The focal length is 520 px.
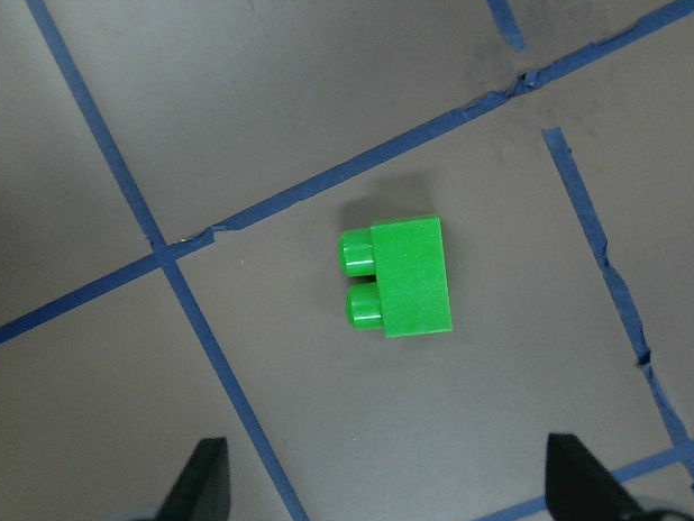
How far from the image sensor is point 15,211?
13.05 inches

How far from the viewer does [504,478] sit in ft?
1.08

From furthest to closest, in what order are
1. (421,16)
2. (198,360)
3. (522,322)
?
(198,360) → (522,322) → (421,16)

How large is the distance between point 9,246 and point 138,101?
129 mm

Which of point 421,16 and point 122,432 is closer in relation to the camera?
point 421,16

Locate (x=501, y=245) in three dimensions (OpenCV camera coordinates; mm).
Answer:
(90, -9, 305)

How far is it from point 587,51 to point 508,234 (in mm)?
107

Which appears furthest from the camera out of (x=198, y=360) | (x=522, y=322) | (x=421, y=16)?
(x=198, y=360)

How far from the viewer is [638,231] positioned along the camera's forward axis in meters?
0.30

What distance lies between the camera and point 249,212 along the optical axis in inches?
12.50

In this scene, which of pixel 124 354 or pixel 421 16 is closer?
pixel 421 16

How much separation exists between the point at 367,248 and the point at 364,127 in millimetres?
72

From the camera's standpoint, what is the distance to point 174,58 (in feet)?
1.01

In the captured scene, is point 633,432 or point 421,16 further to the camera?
point 633,432

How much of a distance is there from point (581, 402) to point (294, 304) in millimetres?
183

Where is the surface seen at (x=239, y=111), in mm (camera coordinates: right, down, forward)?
(-63, -88, 308)

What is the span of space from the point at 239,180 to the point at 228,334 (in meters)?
0.10

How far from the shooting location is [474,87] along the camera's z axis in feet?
0.96

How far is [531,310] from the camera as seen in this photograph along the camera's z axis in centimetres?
31.0

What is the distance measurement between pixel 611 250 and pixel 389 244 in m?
0.13

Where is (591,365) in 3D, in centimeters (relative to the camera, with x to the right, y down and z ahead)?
(14.5, 6.3, 31.1)

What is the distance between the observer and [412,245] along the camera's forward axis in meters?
0.28

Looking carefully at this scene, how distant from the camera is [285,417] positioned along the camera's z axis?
33.6cm
